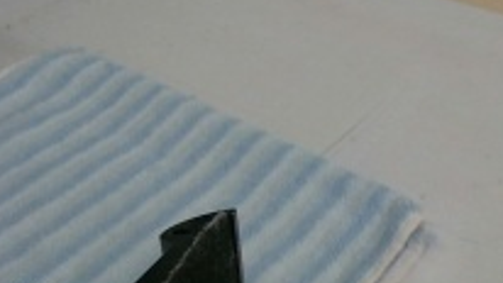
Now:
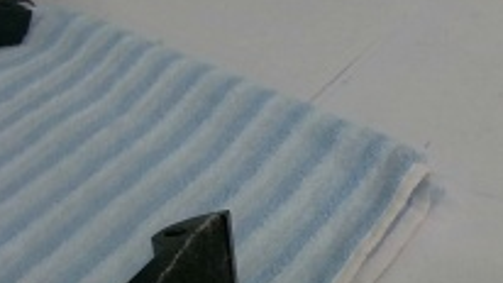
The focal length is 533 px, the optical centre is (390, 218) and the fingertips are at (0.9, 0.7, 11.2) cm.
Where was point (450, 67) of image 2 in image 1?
[445, 130]
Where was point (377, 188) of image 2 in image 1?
[379, 232]
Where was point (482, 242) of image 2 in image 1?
[467, 282]
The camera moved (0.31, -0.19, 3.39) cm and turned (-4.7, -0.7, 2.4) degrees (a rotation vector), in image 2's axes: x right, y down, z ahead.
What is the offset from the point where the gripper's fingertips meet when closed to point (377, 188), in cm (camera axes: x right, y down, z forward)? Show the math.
In image 1: (379, 232)
Lens distortion: small
With the camera's turn undone = (379, 232) rotated by (4.7, 0.7, -2.4) degrees = (385, 189)
Parallax in x = 385 - 377 = 8 px, too small to triangulate
Estimated depth ≈ 20.8 cm
Right of the camera = (x - centre x) * depth / focal length = (377 - 390) * 20.8 / 533 = -0.5 cm
Down from the camera = (y - centre y) * depth / focal length = (188 - 218) * 20.8 / 533 = -1.2 cm
Offset = (right, down, depth) - fingertips = (-0.5, -1.2, 20.8) - (0.9, 0.7, 11.2) = (-1.4, -1.9, 9.6) cm
Would closing now pinch that exact spot? no
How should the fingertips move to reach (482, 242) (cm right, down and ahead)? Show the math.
In image 1: (467, 282)
Lens distortion: small
With the camera's turn undone = (467, 282) rotated by (4.7, 0.7, -2.4) degrees = (475, 235)
Parallax in x = 475 - 482 = -7 px, too small to triangulate
Estimated depth ≈ 19.0 cm
Right of the camera = (x - centre x) * depth / focal length = (482 - 390) * 19.0 / 533 = 3.3 cm
Down from the camera = (y - centre y) * depth / focal length = (242 - 218) * 19.0 / 533 = 0.9 cm
Offset = (right, down, depth) - fingertips = (3.3, 0.9, 19.0) - (0.9, 0.7, 11.2) = (2.4, 0.2, 7.8) cm
Would closing now pinch that exact spot? no
